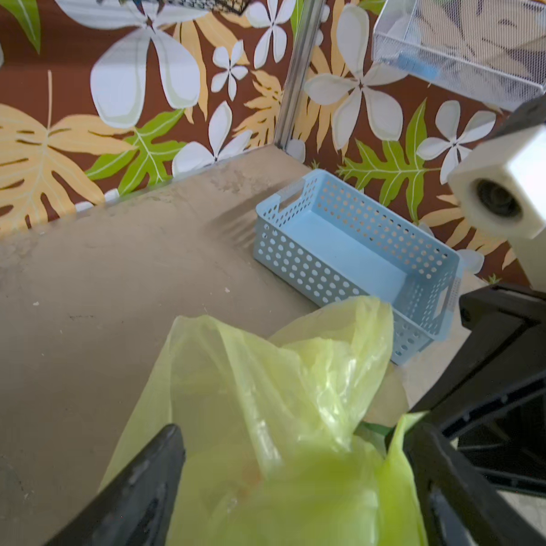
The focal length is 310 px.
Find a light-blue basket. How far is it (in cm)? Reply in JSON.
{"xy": [332, 241], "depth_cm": 57.4}
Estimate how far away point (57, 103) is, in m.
0.375
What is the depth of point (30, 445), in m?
0.260
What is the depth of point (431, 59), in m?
0.517
